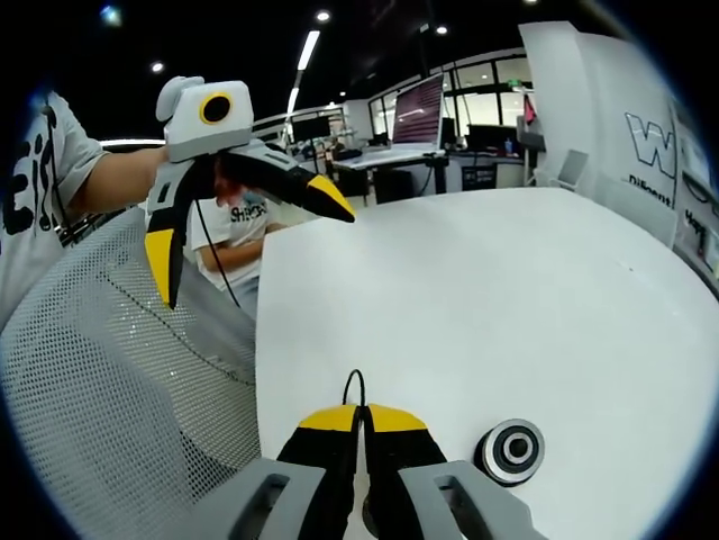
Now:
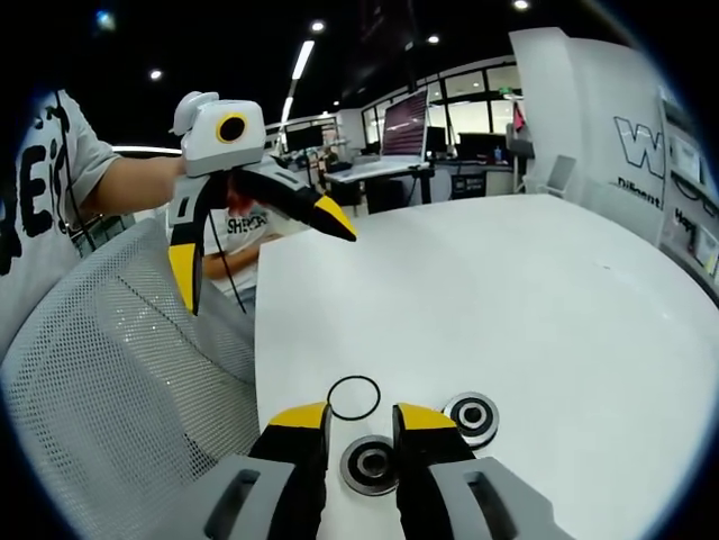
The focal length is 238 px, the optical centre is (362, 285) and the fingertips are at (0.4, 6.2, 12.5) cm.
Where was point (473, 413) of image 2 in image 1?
[519, 445]
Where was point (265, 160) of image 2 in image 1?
[254, 142]
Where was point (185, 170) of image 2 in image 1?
[168, 156]
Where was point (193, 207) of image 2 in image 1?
[175, 192]
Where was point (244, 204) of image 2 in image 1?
[233, 190]
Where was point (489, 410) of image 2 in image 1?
[535, 440]
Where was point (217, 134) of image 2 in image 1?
[200, 115]
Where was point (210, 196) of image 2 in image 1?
[195, 182]
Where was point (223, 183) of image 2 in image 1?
[209, 169]
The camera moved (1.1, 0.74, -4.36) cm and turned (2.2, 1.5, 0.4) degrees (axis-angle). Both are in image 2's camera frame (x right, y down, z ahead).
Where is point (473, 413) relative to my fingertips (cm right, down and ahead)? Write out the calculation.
Same point in image 1: (519, 445)
Lens distortion: too large to triangulate
Depth by eye ≈ 13.3 cm
Right of the camera ≈ 7.6 cm
Down from the camera ≈ 8.7 cm
Offset = (right, down, depth) − fingertips = (7.6, 8.7, 13.3) − (0.4, 6.2, 12.5) = (7.2, 2.5, 0.8) cm
Is that point where the fingertips would close? no
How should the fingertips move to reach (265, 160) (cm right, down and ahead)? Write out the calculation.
Same point in image 1: (254, 142)
Lens distortion: too large to triangulate
Depth by eye ≈ 19.6 cm
Right of the camera ≈ -9.4 cm
Down from the camera ≈ -12.3 cm
Offset = (right, down, depth) − fingertips = (-9.4, -12.3, 19.6) − (0.4, 6.2, 12.5) = (-9.8, -18.5, 7.1) cm
Is that point where the fingertips would close? no
